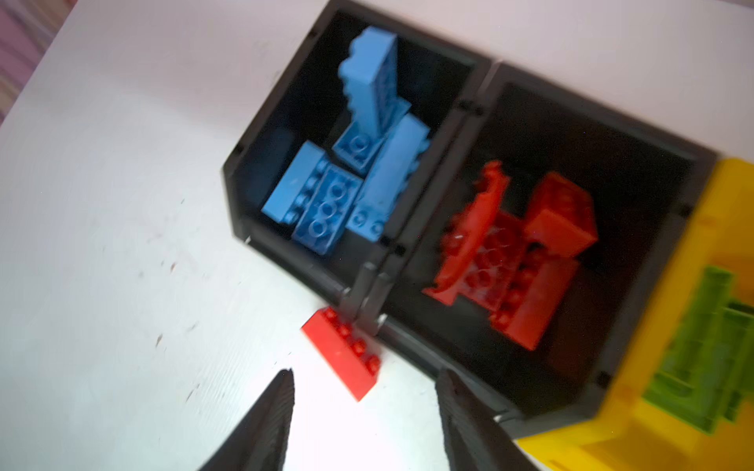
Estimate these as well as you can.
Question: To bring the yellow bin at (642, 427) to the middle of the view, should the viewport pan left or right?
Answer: Right.

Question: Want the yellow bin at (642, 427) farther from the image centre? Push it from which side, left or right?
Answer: Left.

